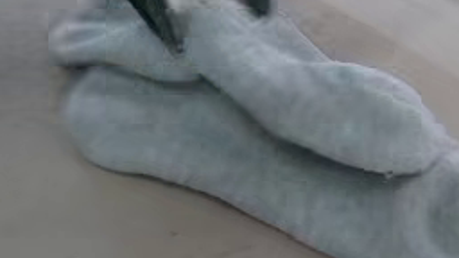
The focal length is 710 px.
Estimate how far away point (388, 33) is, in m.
0.353
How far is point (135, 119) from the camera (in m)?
0.281
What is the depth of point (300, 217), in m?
0.252
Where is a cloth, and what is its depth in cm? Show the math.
Location: (320, 146)
Edge pixels: (259, 218), (324, 56)
Apparent size = √((324 - 259)² + (218 - 56)²) = 175 px
Actual size ≈ 6.6 cm
Depth = focal length · actual size / apparent size = 710 · 6.6 / 175 = 26.8 cm
